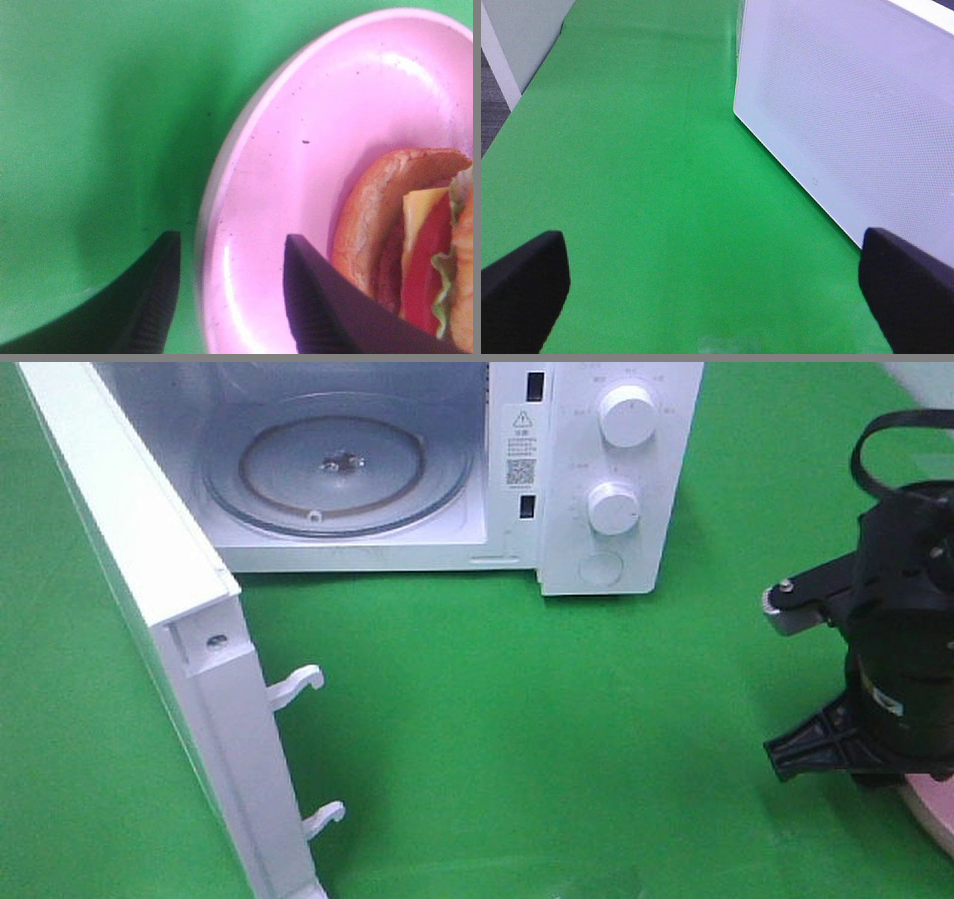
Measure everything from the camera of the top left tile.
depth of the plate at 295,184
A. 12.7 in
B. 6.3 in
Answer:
B
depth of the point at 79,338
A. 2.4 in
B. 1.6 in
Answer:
A
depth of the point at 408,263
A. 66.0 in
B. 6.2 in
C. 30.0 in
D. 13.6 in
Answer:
B
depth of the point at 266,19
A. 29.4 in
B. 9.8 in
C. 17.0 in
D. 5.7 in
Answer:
D
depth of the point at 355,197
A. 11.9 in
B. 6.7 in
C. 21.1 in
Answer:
B
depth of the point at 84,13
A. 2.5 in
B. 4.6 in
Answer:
B
